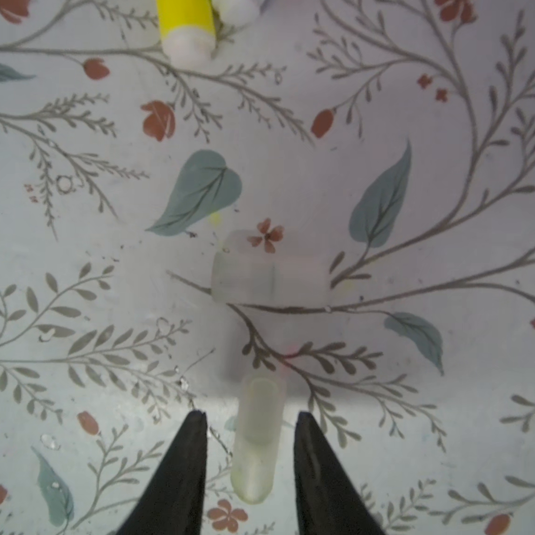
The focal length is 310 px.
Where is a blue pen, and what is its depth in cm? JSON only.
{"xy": [237, 2], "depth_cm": 8.6}
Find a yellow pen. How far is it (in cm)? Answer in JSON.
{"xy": [186, 19], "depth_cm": 8.4}
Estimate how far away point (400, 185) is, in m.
0.101
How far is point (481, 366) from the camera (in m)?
0.109
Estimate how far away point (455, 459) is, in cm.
11.4
